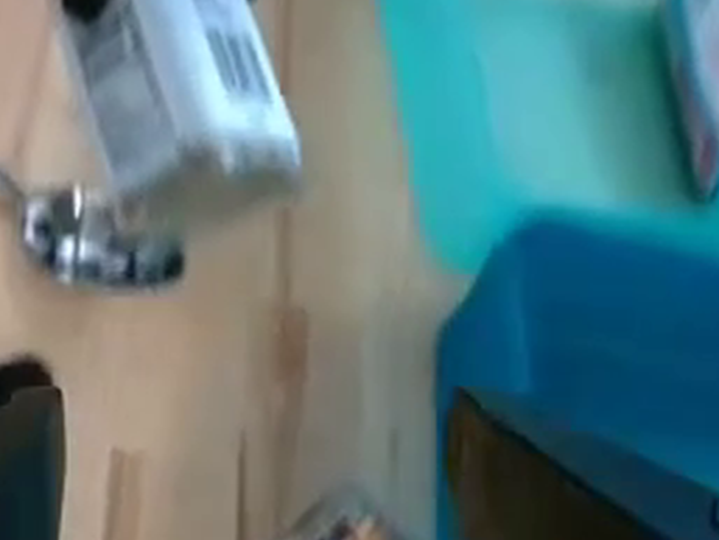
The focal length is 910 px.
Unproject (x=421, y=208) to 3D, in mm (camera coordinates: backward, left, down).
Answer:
(-388, -23, -25)

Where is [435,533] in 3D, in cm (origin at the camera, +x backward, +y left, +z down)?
(-32.3, -2.5, 9.1)

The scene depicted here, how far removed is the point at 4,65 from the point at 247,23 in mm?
136

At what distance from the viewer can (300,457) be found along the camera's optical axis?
1.034 ft

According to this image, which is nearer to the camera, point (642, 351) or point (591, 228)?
point (591, 228)

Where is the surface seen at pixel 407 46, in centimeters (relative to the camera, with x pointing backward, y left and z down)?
(-42.6, -1.9, -10.2)

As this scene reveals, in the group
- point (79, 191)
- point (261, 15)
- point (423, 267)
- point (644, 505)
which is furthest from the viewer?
point (261, 15)

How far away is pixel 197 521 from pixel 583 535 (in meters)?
0.225

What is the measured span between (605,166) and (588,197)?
2.2 centimetres

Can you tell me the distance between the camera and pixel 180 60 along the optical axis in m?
0.226

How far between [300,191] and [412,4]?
122mm

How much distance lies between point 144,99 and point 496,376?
14.7cm

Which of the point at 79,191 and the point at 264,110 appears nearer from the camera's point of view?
the point at 264,110

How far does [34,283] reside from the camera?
30.4 cm

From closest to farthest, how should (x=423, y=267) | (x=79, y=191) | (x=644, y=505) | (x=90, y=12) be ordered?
(x=644, y=505) → (x=90, y=12) → (x=79, y=191) → (x=423, y=267)

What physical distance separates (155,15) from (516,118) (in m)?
0.240

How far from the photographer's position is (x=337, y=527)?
26.8cm

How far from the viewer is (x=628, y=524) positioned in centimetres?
7.9

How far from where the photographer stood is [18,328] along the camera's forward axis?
0.965 ft

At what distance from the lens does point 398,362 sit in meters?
0.350

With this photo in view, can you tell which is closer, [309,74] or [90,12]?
[90,12]

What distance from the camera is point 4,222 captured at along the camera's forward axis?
310 millimetres

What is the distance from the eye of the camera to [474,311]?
13.14 inches
